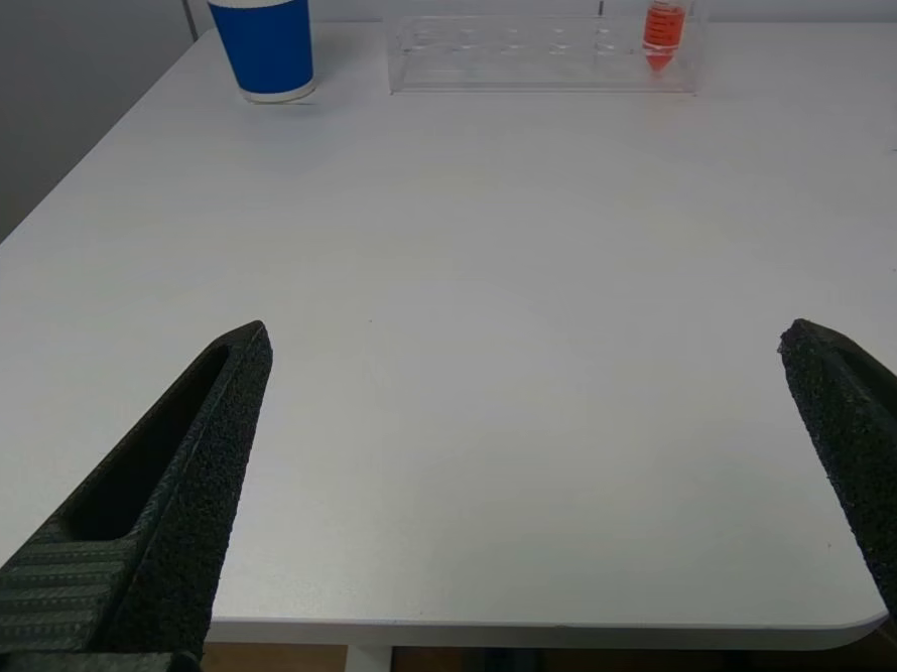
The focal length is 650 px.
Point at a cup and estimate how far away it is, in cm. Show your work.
Position in the image: (268, 46)
Endpoints: (225, 51), (312, 51)
Size in pixels = 312 − 225 = 87 px
Real size ≈ 6.4 cm
Depth = focal length × real size / size in pixels = 650 × 6.4 / 87 = 47.8 cm
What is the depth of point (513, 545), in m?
0.230
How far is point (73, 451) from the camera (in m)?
0.262
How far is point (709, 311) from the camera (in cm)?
32.1
